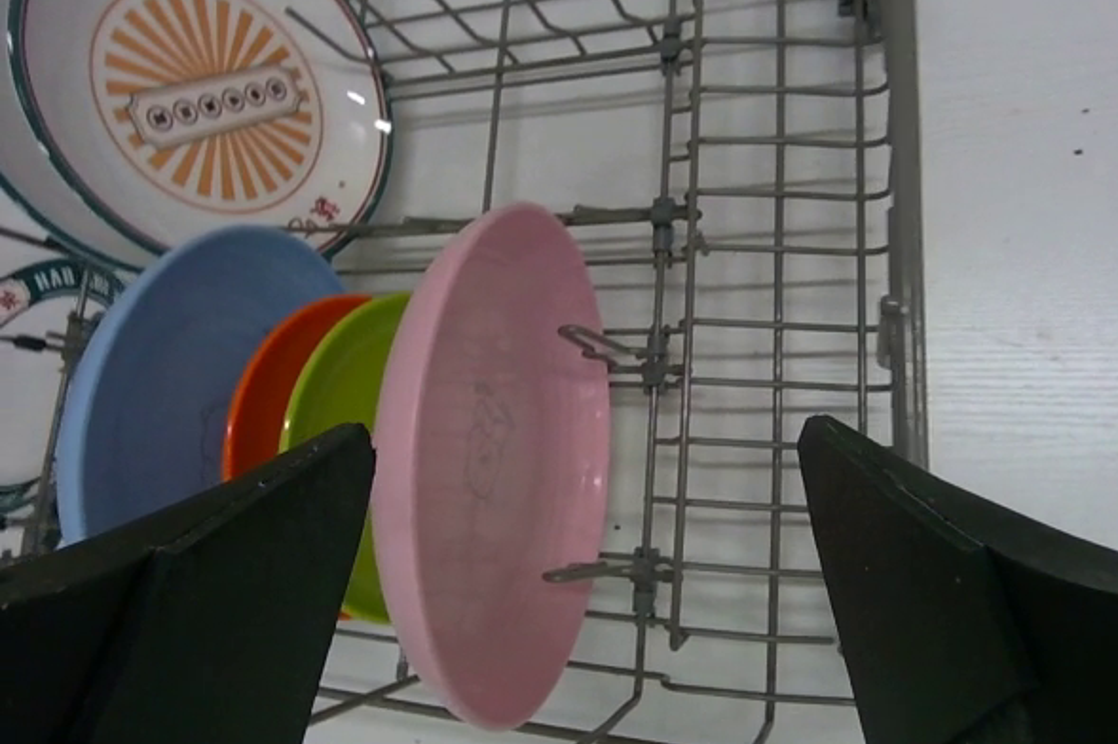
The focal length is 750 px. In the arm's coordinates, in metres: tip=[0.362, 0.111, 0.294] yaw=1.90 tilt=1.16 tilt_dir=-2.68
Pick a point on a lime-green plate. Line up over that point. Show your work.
Lime-green plate: at (342, 374)
Spot straight below the gripper: (754, 501)
Error right in the image ≈ -0.136 m
Error up in the image ≈ 0.044 m
Image right, in the arm's axes = (cos(yaw), sin(yaw)) = (cos(1.90), sin(1.90)) = (-0.323, 0.946)
Image up, in the arm's axes = (-sin(yaw), cos(yaw)) = (-0.946, -0.323)
Move = error right × image right + error up × image up = -0.136 × (-0.323, 0.946) + 0.044 × (-0.946, -0.323) = (0.002, -0.143) m
Target = tip + move = (0.362, 0.111) + (0.002, -0.143) = (0.364, -0.032) m
Length of the move = √(0.002² + (-0.143)²) = 0.143 m
Lined up to begin with (within 0.02 m)? 0.143 ≥ 0.02, so no
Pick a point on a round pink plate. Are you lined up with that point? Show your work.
Round pink plate: at (498, 467)
Spot straight below the gripper: (754, 501)
Error right in the image ≈ -0.088 m
Error up in the image ≈ 0.010 m
Image right, in the arm's axes = (cos(yaw), sin(yaw)) = (cos(1.90), sin(1.90)) = (-0.323, 0.946)
Image up, in the arm's axes = (-sin(yaw), cos(yaw)) = (-0.946, -0.323)
Move = error right × image right + error up × image up = -0.088 × (-0.323, 0.946) + 0.010 × (-0.946, -0.323) = (0.019, -0.086) m
Target = tip + move = (0.362, 0.111) + (0.019, -0.086) = (0.381, 0.025) m
Length of the move = √(0.019² + (-0.086)²) = 0.088 m
Lined up (within 0.02 m)? 0.088 ≥ 0.02, so no
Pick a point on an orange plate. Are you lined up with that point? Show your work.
Orange plate: at (268, 391)
Spot straight below the gripper: (754, 501)
Error right in the image ≈ -0.161 m
Error up in the image ≈ 0.037 m
Image right, in the arm's axes = (cos(yaw), sin(yaw)) = (cos(1.90), sin(1.90)) = (-0.323, 0.946)
Image up, in the arm's axes = (-sin(yaw), cos(yaw)) = (-0.946, -0.323)
Move = error right × image right + error up × image up = -0.161 × (-0.323, 0.946) + 0.037 × (-0.946, -0.323) = (0.017, -0.164) m
Target = tip + move = (0.362, 0.111) + (0.017, -0.164) = (0.379, -0.053) m
Length of the move = √(0.017² + (-0.164)²) = 0.165 m
Lined up (within 0.02 m)? 0.165 ≥ 0.02, so no
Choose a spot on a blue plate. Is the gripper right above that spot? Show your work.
Blue plate: at (173, 361)
Spot straight below the gripper: (754, 501)
Error right in the image ≈ -0.192 m
Error up in the image ≈ 0.049 m
Image right, in the arm's axes = (cos(yaw), sin(yaw)) = (cos(1.90), sin(1.90)) = (-0.323, 0.946)
Image up, in the arm's axes = (-sin(yaw), cos(yaw)) = (-0.946, -0.323)
Move = error right × image right + error up × image up = -0.192 × (-0.323, 0.946) + 0.049 × (-0.946, -0.323) = (0.016, -0.197) m
Target = tip + move = (0.362, 0.111) + (0.016, -0.197) = (0.378, -0.086) m
Length of the move = √(0.016² + (-0.197)²) = 0.198 m
Lined up (within 0.02 m)? 0.198 ≥ 0.02, so no
